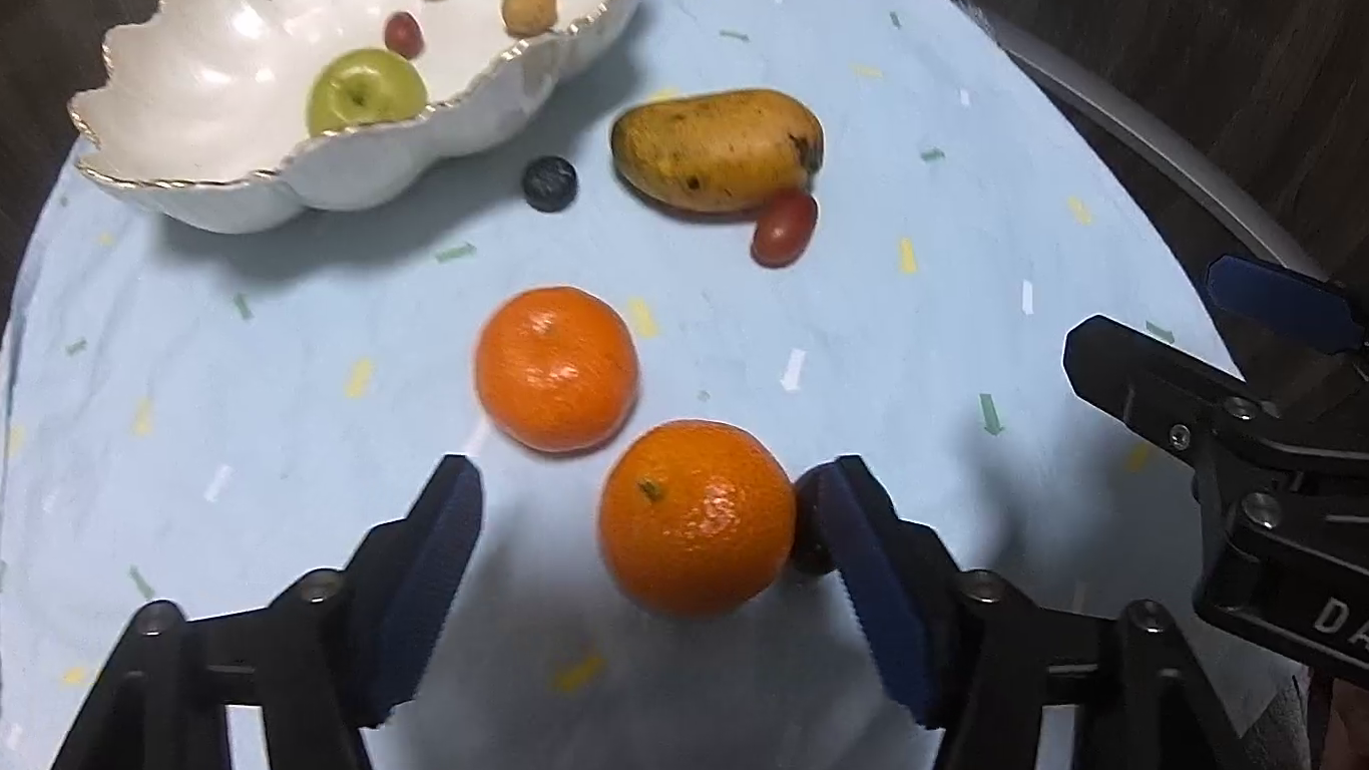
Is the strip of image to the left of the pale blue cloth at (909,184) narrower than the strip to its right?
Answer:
No
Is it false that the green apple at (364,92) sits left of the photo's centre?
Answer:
No
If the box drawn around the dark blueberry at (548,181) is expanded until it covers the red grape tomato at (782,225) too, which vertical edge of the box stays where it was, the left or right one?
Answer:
Left
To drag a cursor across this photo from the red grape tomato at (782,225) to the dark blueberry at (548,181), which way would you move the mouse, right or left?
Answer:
Left
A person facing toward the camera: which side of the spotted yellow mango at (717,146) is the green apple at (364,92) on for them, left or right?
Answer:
Right
